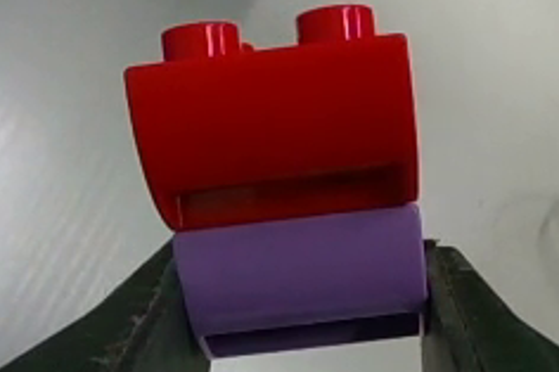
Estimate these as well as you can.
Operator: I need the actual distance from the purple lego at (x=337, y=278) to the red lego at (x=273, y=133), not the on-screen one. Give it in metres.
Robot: 0.023
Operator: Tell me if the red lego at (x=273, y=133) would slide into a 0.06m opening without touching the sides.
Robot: yes
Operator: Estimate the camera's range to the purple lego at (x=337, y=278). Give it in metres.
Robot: 0.130
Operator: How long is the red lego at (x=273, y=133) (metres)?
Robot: 0.037
